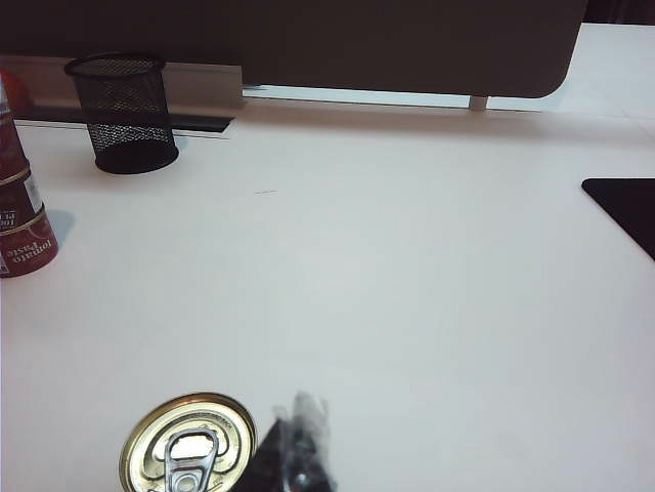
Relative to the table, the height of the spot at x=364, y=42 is 3.3 inches.
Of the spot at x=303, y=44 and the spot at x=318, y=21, the spot at x=303, y=44 is lower.
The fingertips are 5.1 inches off the table.
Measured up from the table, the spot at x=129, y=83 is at 3.5 inches.
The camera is 8.5 inches above the table.
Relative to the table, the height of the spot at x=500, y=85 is 1.4 inches.
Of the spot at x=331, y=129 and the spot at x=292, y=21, the spot at x=292, y=21 is higher.
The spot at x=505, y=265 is 0.0 inches above the table.
